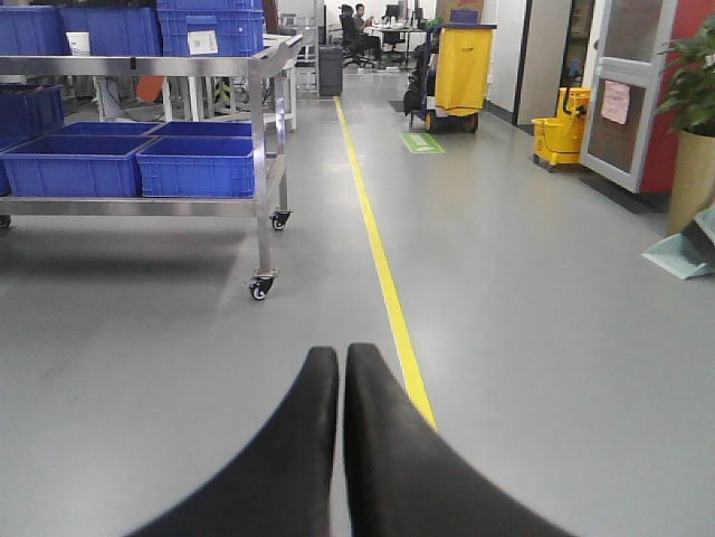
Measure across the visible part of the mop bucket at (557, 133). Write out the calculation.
Actual span ≈ 53.1 cm
Edge pixels: (552, 166), (565, 87)
Span in the image = √((565 − 552)² + (166 − 87)²) = 80 px
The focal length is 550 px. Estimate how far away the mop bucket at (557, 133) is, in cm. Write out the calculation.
Distance = focal length × actual span / span in the image = 550 × 53.1 / 80 = 365.1 cm
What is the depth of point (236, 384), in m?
1.669
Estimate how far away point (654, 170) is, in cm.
304.8
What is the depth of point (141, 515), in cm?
123.9
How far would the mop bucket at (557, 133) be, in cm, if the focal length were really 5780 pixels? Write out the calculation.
Distance = focal length × actual span / span in the image = 5780 × 53.1 / 80 = 3836.5 cm
